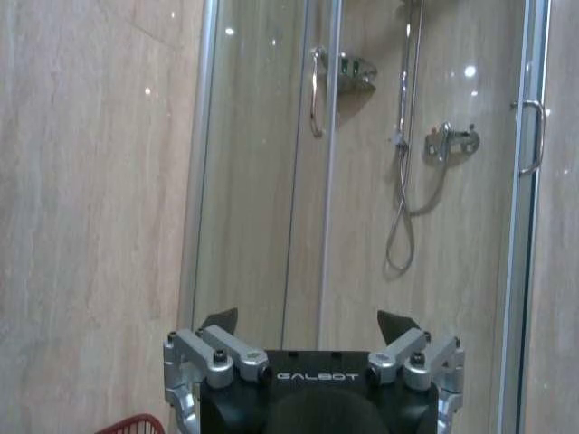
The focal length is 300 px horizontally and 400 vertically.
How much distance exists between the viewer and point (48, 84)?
62.9cm

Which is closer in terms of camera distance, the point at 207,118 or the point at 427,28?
the point at 207,118

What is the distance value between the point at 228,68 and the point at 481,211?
1008 mm

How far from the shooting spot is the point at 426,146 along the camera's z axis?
1.262m

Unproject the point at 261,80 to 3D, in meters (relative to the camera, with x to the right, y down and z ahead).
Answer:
(-0.077, -0.289, 0.812)

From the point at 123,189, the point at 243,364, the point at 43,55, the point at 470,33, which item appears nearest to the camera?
the point at 243,364

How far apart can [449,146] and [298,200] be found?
816 millimetres

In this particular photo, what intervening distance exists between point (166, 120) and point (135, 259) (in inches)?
11.68

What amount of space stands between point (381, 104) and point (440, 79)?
0.255m

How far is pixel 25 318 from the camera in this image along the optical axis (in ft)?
2.042

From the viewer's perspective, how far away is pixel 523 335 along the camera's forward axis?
0.740 metres

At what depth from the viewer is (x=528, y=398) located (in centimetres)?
99.9

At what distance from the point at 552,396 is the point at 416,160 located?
0.778m

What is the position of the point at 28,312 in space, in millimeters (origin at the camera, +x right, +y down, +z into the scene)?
(-547, 144, 626)

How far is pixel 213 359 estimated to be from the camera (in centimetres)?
14.5

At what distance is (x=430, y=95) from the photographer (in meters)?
1.270

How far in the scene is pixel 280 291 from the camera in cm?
70.6

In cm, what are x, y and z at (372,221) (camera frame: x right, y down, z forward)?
(38.7, 0.3, 137.4)

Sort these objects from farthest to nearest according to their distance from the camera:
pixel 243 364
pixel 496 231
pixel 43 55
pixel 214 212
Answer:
1. pixel 496 231
2. pixel 214 212
3. pixel 43 55
4. pixel 243 364

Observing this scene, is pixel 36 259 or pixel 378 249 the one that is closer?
pixel 36 259

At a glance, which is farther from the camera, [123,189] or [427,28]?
[427,28]

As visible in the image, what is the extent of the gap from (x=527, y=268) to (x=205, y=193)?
0.886m

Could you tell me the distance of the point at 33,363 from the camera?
637mm
